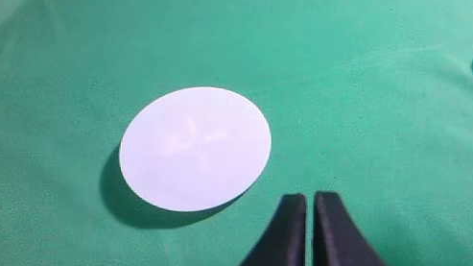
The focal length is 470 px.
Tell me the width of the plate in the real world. 11.9 centimetres
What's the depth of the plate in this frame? 37.8 centimetres
